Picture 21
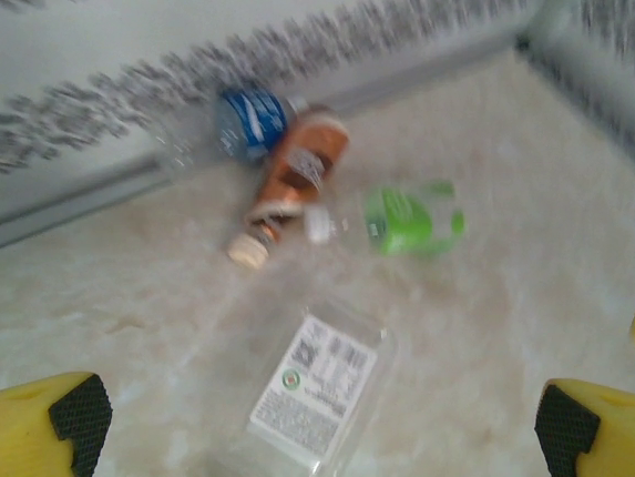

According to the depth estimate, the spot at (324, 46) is 46 cm from the camera.
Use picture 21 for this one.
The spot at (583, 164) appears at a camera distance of 53 cm.
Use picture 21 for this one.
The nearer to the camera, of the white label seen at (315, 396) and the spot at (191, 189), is the white label seen at (315, 396).
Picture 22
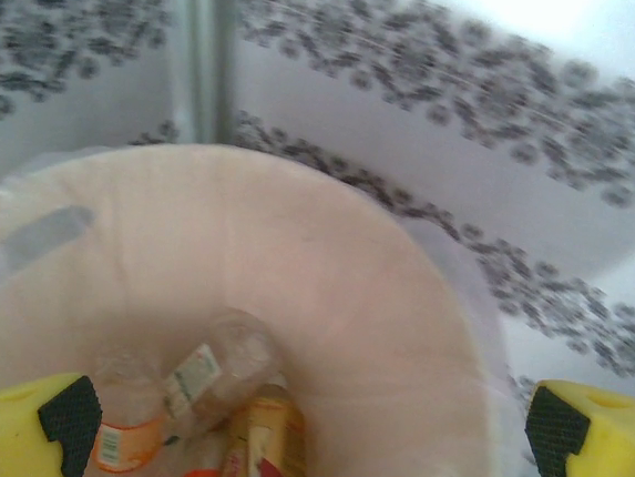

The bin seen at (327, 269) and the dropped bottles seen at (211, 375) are 13 cm apart.
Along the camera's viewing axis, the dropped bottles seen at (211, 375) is 33 cm out.
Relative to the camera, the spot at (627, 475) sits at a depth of 7 cm.
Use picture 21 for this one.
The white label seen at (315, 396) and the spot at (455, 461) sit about 14 cm from each other.
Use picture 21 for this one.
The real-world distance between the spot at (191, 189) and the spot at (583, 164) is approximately 46 cm.
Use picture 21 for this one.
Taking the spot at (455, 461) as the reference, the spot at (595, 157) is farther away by 19 cm.
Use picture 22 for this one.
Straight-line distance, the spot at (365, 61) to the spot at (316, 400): 26 cm.
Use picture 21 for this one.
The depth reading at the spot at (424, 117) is 52 cm.
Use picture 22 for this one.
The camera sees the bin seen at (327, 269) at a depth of 29 cm.
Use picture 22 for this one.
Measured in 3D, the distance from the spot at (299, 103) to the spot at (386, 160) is 8 cm.
